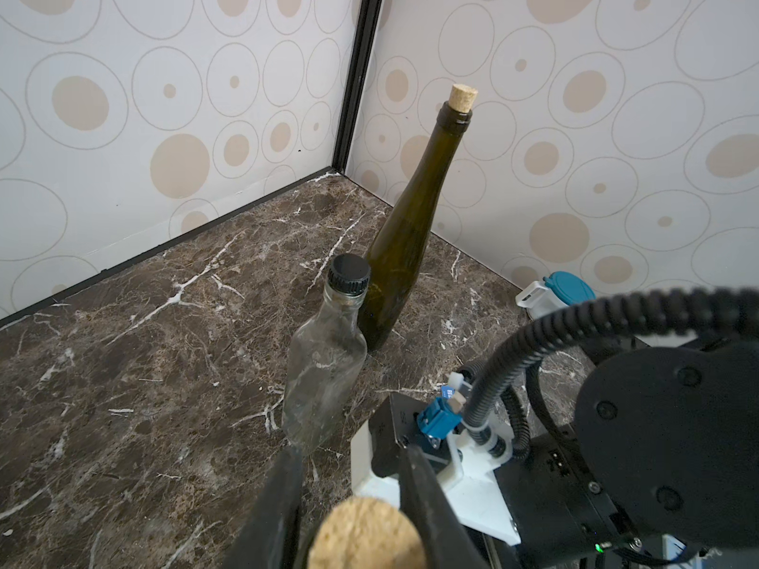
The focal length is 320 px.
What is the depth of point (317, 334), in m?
0.25
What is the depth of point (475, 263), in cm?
69.6
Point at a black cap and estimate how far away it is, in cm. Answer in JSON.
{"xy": [350, 271], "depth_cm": 20.8}
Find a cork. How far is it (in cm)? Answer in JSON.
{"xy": [366, 536], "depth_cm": 6.3}
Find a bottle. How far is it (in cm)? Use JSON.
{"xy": [328, 350], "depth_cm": 25.1}
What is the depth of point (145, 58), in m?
0.41
